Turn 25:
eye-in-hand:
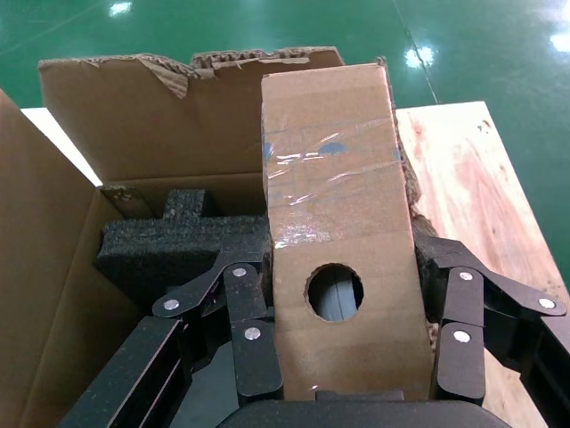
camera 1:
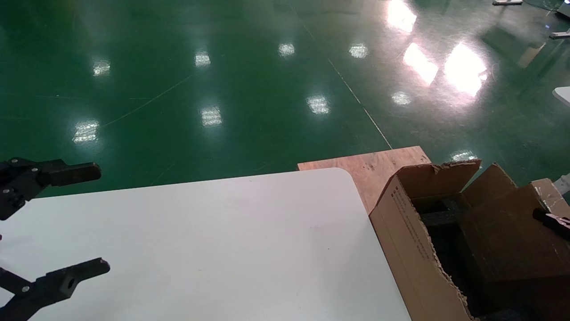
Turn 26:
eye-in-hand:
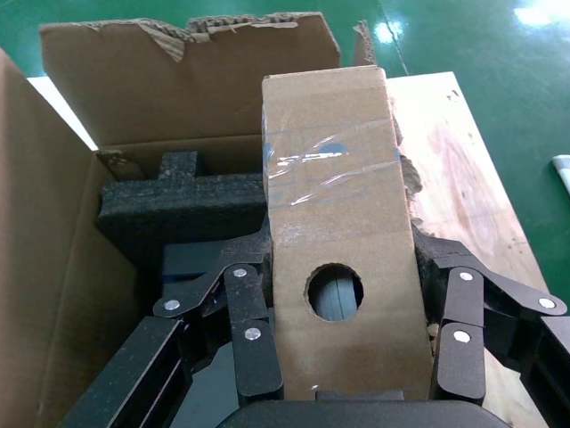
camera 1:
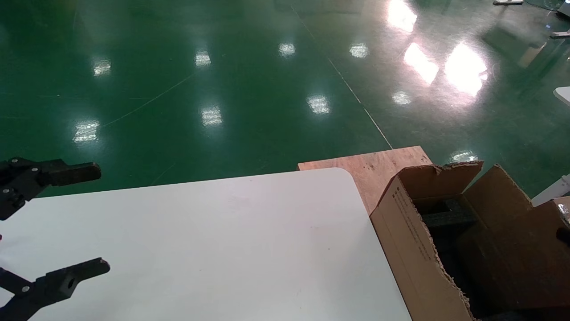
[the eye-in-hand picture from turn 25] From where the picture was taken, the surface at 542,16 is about 1.466 m away.
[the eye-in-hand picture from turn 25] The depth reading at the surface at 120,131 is 0.359 m.
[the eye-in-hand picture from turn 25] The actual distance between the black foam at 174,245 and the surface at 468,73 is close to 1.357 m.
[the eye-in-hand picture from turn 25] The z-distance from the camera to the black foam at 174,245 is 0.379 m.
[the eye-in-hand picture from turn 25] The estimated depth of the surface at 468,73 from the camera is 1.357 m.
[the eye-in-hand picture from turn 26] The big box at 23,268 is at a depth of 0.317 m.
